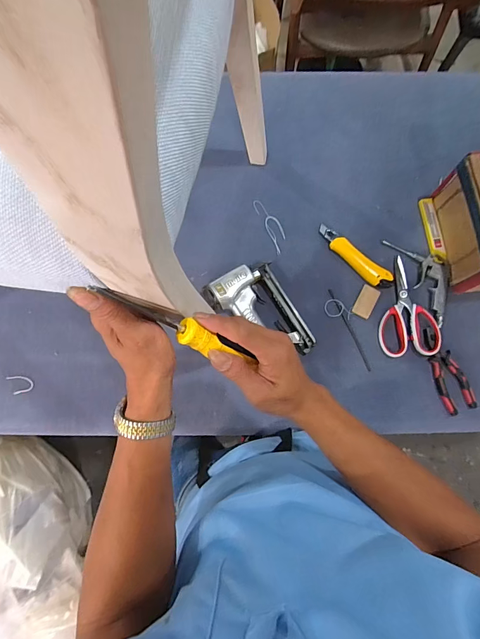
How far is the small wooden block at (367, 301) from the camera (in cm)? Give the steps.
Opposite edges: (373, 287), (359, 317)
True span across the view ≈ 6.2 cm
Span in the image = sqrt((373 - 359)^2 + (317 - 287)^2) = 33 px
Focal length ≈ 360 px
Depth = focal length * true span / span in the image = 360 * 6.2 / 33 = 67.6 cm
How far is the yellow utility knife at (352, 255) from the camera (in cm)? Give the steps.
Opposite edges: (318, 231), (390, 285)
True span across the view ≈ 17.4 cm
Span in the image = sqrt((390 - 318)^2 + (285 - 231)^2) = 90 px
Depth = focal length * true span / span in the image = 360 * 17.4 / 90 = 69.6 cm
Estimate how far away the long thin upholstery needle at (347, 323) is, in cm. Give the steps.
Opposite edges: (329, 289), (370, 370)
True span across the view ≈ 17.2 cm
Span in the image = sqrt((370 - 329)^2 + (370 - 289)^2) = 91 px
Depth = focal length * true span / span in the image = 360 * 17.2 / 91 = 68.0 cm
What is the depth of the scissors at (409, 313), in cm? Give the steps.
Opposite edges: (394, 259), (441, 345)
True span across the view ≈ 18.4 cm
Span in the image = sqrt((441 - 394)^2 + (345 - 259)^2) = 98 px
Depth = focal length * true span / span in the image = 360 * 18.4 / 98 = 67.6 cm
